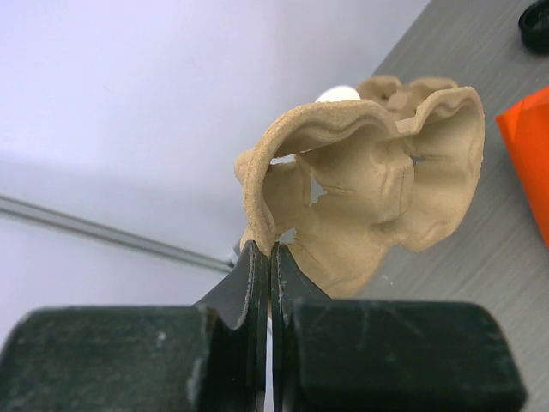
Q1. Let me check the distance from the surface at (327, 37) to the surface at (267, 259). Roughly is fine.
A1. around 0.71 meters

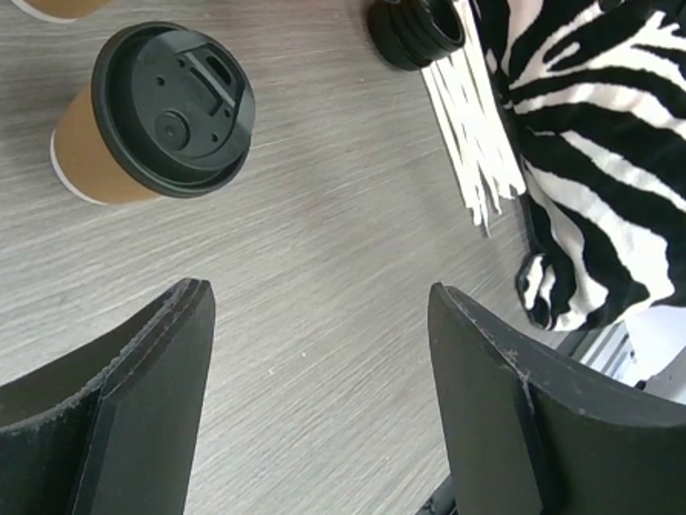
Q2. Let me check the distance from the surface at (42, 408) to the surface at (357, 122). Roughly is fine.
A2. around 0.50 meters

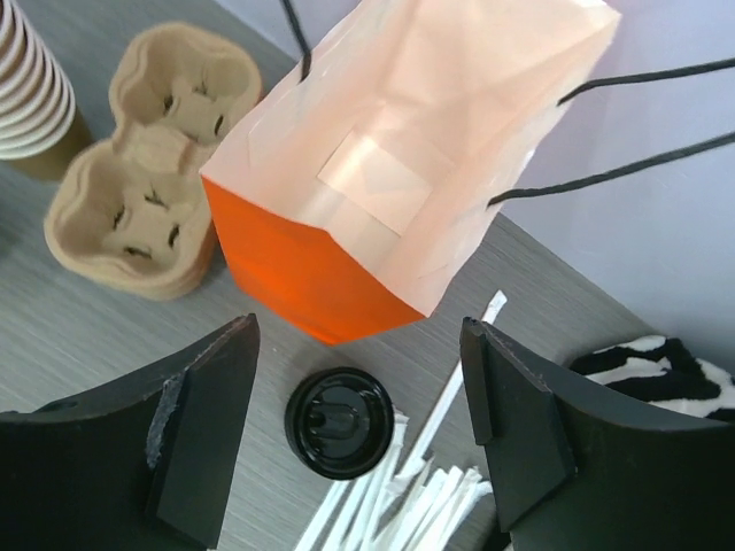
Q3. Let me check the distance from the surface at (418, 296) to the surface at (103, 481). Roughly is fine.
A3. around 0.15 meters

